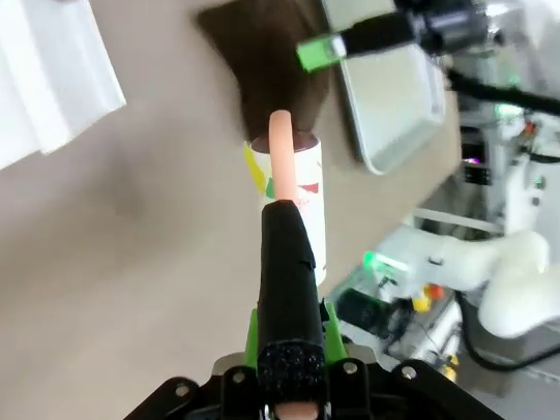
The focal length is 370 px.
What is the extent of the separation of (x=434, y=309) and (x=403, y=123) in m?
0.706

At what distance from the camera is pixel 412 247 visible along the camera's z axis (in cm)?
85.5

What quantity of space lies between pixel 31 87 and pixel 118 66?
13.4 centimetres

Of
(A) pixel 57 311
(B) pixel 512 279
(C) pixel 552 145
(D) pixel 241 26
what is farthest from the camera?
(C) pixel 552 145

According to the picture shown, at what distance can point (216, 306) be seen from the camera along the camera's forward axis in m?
0.432

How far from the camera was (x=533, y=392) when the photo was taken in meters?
2.443

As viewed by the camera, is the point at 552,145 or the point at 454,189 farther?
the point at 454,189

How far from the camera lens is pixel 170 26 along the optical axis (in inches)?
13.25

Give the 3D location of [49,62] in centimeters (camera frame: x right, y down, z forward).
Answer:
(-15.1, -10.0, 20.2)

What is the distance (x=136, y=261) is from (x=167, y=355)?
0.124 m

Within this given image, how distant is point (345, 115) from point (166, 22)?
0.300m

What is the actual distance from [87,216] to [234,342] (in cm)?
25.2

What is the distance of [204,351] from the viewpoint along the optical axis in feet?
1.407

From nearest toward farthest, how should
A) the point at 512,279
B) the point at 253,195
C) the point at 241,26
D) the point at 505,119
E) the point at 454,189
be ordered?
1. the point at 241,26
2. the point at 253,195
3. the point at 512,279
4. the point at 505,119
5. the point at 454,189

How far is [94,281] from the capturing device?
0.325 meters

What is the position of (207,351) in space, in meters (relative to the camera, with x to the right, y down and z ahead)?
(-0.089, 0.174, 0.432)

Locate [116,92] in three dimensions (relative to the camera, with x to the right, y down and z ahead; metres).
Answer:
(-0.144, -0.107, 0.301)

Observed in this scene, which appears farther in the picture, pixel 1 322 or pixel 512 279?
pixel 512 279

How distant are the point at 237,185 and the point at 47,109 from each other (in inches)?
9.87

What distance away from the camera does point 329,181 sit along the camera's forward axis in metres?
0.539

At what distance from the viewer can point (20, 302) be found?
0.274 m

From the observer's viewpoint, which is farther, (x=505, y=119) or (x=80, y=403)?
(x=505, y=119)

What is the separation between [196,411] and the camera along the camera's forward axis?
91 mm
